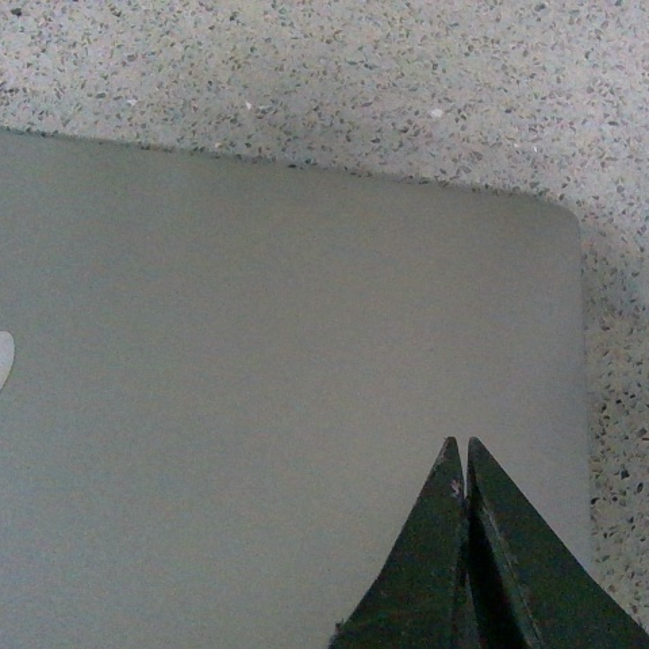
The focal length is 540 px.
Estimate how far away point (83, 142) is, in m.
0.207
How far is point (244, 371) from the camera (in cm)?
17.4
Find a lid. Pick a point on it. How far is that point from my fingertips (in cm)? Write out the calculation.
Where the fingertips would meet: at (445, 452), depth ≈ 10.0 cm
Lid: at (269, 352), depth ≈ 17.5 cm
Forward = object depth - fingertip depth = 17.5 - 10.0 = 7.5 cm
Right of the fingertips ≈ -5.1 cm
Down from the fingertips ≈ -1.6 cm
Distance = √(forward² + right² + down²) = √(7.5² + (-5.1)² + (-1.6)²) = 9.2 cm
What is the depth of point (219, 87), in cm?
21.3
